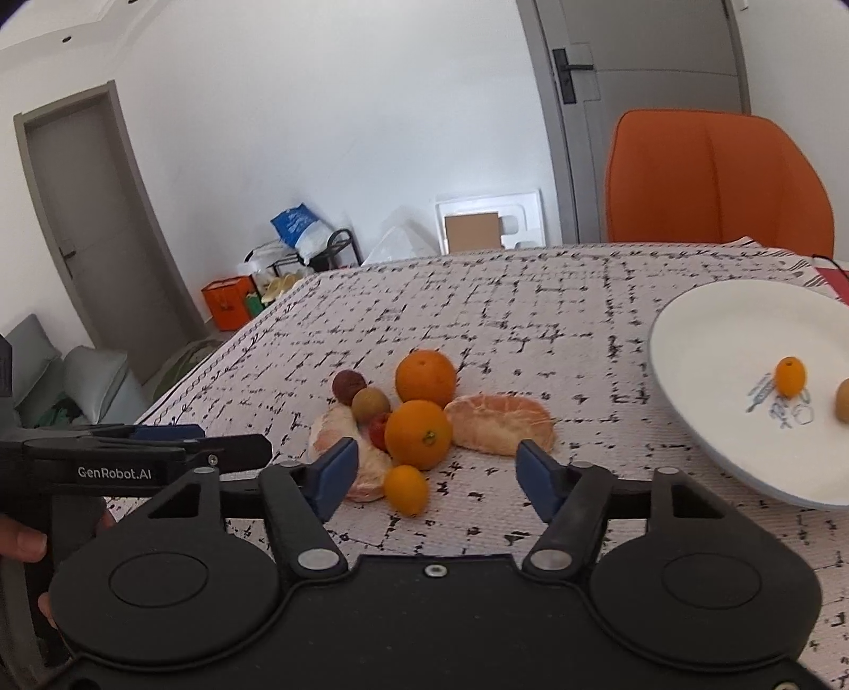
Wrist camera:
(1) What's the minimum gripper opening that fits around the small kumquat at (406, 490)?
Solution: roughly 2.4 cm
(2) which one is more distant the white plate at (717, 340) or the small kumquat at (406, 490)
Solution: the white plate
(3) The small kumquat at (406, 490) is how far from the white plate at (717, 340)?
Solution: roughly 22.4 cm
